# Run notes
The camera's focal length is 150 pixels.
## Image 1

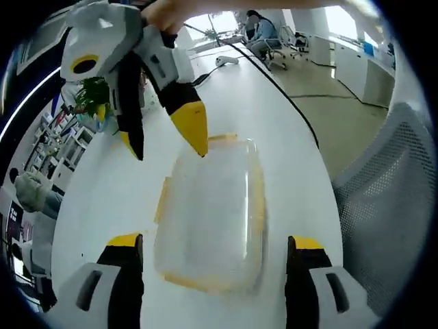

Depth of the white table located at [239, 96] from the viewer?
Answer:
about 37 centimetres
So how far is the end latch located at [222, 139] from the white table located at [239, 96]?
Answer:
about 18 centimetres
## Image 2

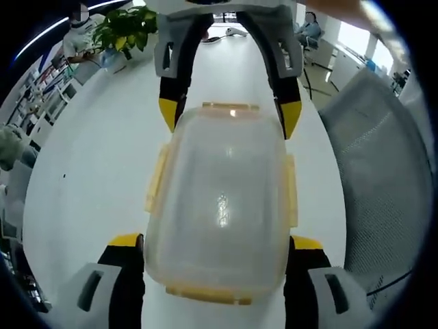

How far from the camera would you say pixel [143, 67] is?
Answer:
about 40 centimetres
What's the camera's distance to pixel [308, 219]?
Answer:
about 15 centimetres
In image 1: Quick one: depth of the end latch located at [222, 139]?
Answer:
about 29 centimetres
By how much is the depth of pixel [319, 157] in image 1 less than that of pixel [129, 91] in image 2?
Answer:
11 centimetres
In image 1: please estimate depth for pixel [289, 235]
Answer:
about 16 centimetres
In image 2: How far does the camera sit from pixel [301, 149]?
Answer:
about 20 centimetres
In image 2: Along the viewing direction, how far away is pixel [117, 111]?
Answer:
about 28 centimetres
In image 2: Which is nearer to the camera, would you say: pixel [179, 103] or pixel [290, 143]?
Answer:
pixel [179, 103]
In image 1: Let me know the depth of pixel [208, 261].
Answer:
about 17 centimetres
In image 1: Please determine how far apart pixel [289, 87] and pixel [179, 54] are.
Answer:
about 220 centimetres
